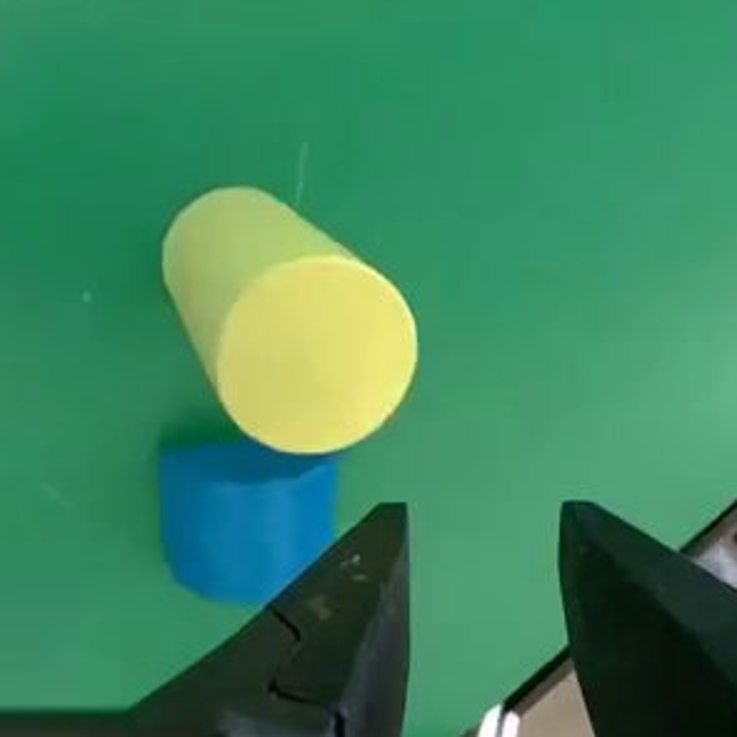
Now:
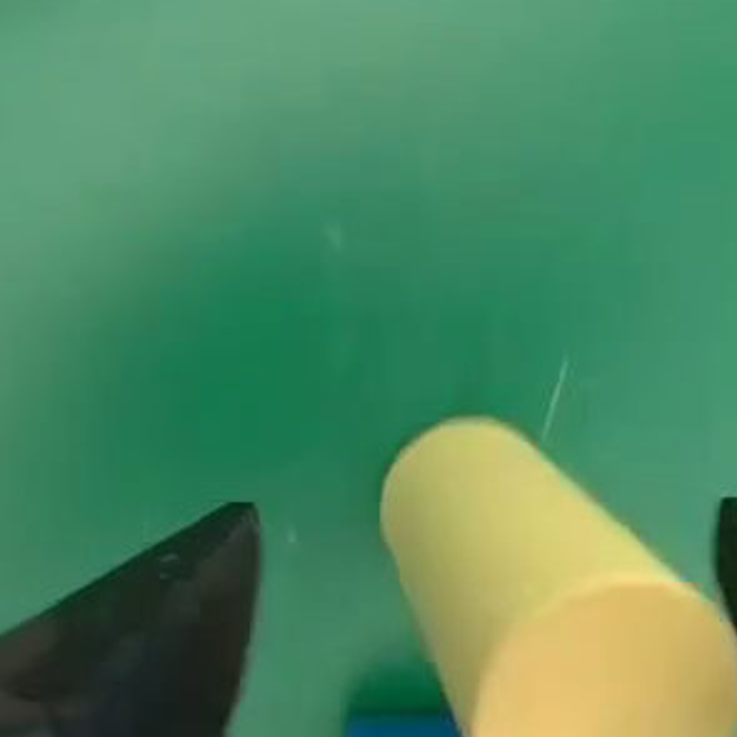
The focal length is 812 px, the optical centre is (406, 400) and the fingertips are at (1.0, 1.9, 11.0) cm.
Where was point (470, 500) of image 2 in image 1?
[216, 236]
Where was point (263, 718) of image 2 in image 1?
[91, 464]
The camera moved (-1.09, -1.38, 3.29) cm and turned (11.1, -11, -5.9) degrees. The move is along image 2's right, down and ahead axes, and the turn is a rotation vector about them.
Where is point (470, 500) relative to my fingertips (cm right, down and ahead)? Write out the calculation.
Match in image 1: (216, 236)
Lens distortion: small
Without the rotation = (216, 236) rotated by (-11.1, 11, 5.9) degrees = (387, 388)
Shift in y = 388 - 500 = -112 px
Pixels from centre = 388 - 400 = -12 px
Depth = (focal length · move down - pixels from centre · move ahead) / shift = (812 · (-1.38) - (-12) · 3.29) / (-112) = (-1120.56 - (-39.48)) / (-112) = -1081.08 / (-112) = 9.7 cm
Right of the camera = (x - centre x) · depth / focal length = (470 - 406) · 9.7 / 812 = 0.8 cm
Down from the camera = (y - centre y) · depth / focal length = (500 - 400) · 9.7 / 812 = 1.2 cm
Offset = (right, down, depth) - fingertips = (0.8, 1.2, 9.7) - (1.0, 1.9, 11.0) = (-0.2, -0.7, -1.3) cm
Would the fingertips close on that exact spot? maybe
